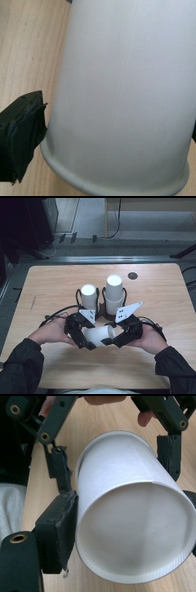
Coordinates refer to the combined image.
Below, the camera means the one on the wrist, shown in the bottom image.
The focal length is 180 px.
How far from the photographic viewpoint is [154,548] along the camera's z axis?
78 millimetres

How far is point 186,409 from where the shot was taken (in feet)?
0.422

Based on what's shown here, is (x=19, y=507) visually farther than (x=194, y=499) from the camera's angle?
Yes

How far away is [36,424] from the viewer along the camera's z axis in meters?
0.125

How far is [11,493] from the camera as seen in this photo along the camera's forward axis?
0.311 metres

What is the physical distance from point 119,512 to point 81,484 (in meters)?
0.030

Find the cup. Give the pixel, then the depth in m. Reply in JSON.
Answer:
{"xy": [133, 531], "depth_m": 0.076}

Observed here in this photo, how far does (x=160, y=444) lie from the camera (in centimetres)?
14.3

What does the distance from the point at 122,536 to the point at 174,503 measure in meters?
0.027

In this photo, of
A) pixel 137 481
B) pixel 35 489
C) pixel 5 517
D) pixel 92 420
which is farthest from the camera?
pixel 92 420

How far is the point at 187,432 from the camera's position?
0.279 metres

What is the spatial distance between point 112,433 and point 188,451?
0.178 meters

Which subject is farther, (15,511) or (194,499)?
(15,511)

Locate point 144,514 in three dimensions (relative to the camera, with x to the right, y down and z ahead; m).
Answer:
(0.020, 0.009, 0.074)

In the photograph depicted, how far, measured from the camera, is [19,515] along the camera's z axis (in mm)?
282

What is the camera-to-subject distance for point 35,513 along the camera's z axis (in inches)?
10.39

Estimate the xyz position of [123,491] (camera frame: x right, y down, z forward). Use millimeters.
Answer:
(10, -1, 70)
